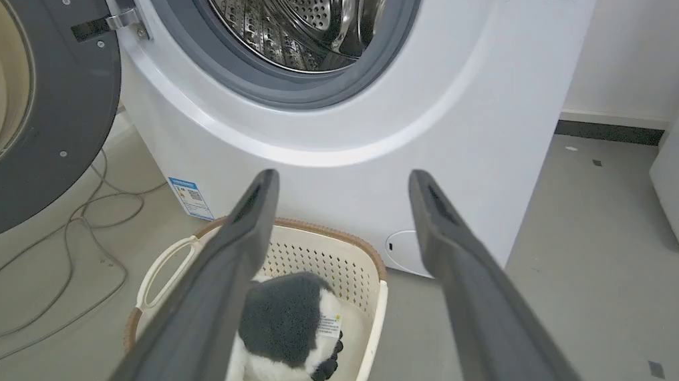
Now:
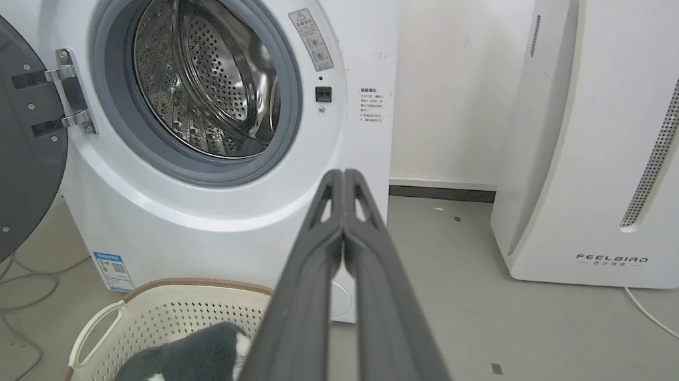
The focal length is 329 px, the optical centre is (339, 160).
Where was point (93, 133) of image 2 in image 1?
[147, 38]
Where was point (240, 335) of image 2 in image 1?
[324, 291]
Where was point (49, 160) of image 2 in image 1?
[100, 72]
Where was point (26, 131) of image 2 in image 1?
[65, 34]
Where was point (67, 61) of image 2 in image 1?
out of view
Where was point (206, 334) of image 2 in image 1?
[285, 287]
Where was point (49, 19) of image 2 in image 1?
out of view
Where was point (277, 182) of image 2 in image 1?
[375, 104]
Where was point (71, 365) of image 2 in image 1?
[139, 306]
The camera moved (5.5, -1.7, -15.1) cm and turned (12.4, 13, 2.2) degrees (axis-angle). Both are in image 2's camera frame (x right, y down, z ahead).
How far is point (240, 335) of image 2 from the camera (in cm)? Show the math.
In image 1: (324, 291)
Lens distortion: small
Without the rotation = (324, 291) rotated by (-12.4, -13, -2.2) degrees = (247, 393)
Shift in y = 393 - 335 = 58 px
Pixels from centre = 393 - 160 = 233 px
Depth = (focal length * move down - pixels from centre * move ahead) / shift = (329 * (-1.7) - 233 * (-15.1)) / 58 = (-559.3 - (-3518.3)) / 58 = 2959 / 58 = 51.0 cm
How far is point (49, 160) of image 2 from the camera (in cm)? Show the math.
In image 1: (100, 72)
Lens distortion: too large to triangulate
Estimated depth: about 49.9 cm
